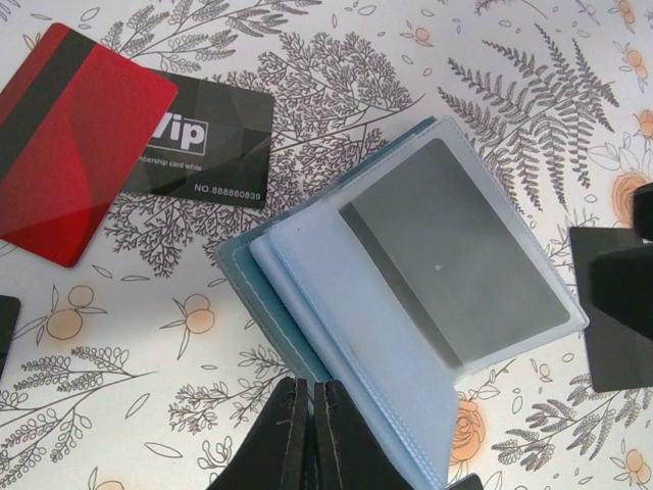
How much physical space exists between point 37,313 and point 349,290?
110 millimetres

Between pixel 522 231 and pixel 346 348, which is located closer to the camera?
pixel 346 348

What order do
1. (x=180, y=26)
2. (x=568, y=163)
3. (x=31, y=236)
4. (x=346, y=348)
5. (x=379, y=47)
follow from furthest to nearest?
1. (x=568, y=163)
2. (x=379, y=47)
3. (x=180, y=26)
4. (x=31, y=236)
5. (x=346, y=348)

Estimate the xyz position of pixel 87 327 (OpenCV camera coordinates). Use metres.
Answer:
(-0.086, 0.030, 0.154)

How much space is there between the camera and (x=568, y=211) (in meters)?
0.24

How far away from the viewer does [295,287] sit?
0.12 metres

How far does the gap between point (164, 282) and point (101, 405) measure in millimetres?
48

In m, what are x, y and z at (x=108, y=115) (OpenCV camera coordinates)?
(-0.086, -0.051, 0.170)

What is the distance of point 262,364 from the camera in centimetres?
17.3

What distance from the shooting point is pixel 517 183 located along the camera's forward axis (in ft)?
0.77

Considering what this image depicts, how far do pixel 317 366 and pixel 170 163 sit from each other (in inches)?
4.13

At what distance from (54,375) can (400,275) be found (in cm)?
13.8

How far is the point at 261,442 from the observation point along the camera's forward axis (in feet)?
0.21

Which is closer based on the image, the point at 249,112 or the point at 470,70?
the point at 249,112

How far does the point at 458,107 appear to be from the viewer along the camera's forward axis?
232mm

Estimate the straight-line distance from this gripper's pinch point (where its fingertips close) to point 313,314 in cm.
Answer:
2.9

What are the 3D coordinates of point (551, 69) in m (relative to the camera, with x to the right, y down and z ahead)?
(0.130, -0.101, 0.261)

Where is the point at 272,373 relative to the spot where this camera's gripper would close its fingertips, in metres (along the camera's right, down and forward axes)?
(-0.018, 0.017, 0.079)

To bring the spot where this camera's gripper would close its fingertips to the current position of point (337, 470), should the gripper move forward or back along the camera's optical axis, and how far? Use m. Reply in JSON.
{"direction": "back", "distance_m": 0.037}

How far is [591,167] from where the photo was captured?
257 millimetres

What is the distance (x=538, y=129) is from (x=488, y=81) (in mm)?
39

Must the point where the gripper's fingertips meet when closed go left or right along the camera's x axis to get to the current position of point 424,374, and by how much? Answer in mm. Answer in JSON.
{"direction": "right", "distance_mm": 38}

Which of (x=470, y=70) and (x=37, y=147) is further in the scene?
(x=470, y=70)

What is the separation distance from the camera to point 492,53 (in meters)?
0.25

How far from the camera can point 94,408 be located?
0.493 ft

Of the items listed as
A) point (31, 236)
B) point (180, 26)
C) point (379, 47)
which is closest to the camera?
point (31, 236)

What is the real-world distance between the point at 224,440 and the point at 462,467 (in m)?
0.10
